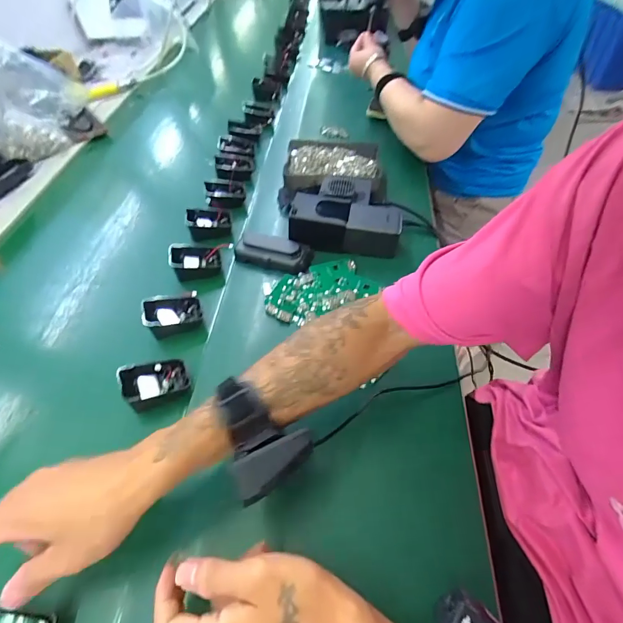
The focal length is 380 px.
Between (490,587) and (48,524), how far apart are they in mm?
368

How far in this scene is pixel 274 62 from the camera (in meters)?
1.025

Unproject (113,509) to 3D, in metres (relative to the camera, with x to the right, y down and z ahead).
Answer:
(-0.138, 0.138, 0.266)

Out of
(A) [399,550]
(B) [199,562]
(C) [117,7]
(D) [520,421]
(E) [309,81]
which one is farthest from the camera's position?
(C) [117,7]

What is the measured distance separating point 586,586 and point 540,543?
0.045 meters

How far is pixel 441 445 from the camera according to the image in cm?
41.1

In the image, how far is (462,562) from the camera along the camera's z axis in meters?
0.362

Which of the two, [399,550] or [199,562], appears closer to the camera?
[199,562]

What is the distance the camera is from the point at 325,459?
39.2 centimetres

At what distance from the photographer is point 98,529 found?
10.40 inches

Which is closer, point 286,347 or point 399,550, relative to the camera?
point 286,347

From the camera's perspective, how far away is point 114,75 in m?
1.234

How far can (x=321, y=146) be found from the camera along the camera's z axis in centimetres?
68.5

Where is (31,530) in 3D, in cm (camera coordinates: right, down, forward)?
(-18.9, 14.7, 25.7)

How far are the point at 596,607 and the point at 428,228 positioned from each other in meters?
0.475

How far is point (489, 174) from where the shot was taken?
75.7 cm

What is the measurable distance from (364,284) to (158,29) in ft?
3.992

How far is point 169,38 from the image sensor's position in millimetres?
1151

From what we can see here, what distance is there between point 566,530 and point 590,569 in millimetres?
34

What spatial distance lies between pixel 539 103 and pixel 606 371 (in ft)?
1.933

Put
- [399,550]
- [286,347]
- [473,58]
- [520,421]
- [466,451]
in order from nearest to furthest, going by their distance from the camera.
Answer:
[286,347]
[399,550]
[466,451]
[520,421]
[473,58]

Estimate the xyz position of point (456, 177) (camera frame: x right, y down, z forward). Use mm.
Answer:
(291, -269, 767)

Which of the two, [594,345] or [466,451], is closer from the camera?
[594,345]
